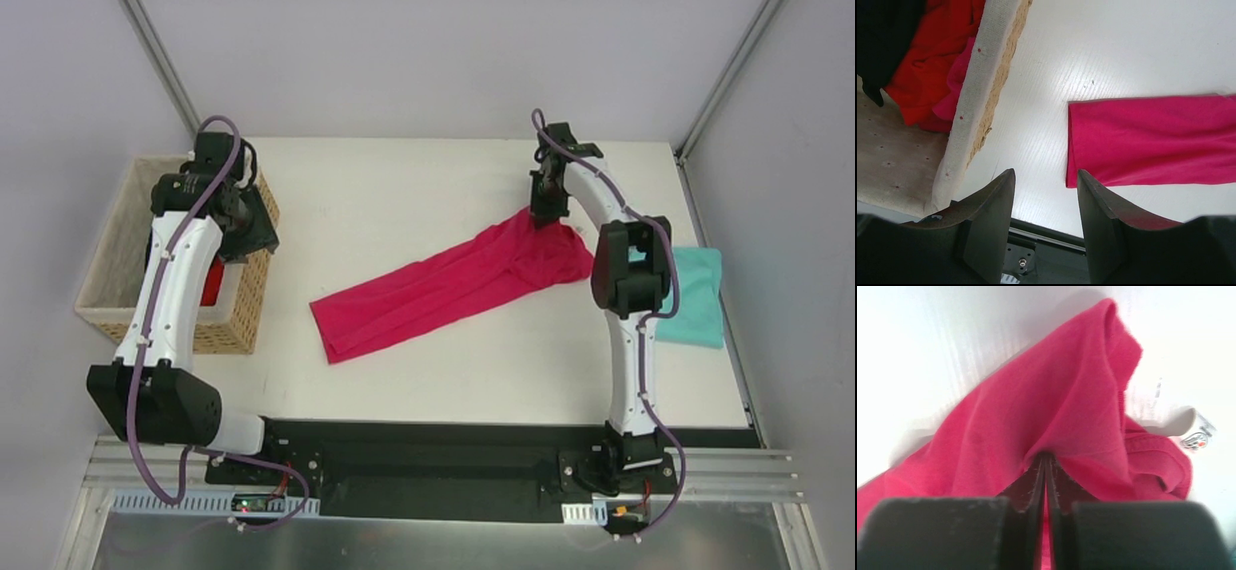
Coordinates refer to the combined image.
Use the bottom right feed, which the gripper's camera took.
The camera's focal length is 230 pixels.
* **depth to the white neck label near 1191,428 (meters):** 0.154
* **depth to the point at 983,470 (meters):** 0.151
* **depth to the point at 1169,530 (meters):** 0.031
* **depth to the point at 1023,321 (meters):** 0.129
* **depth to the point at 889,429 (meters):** 0.171
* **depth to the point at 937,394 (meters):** 0.154
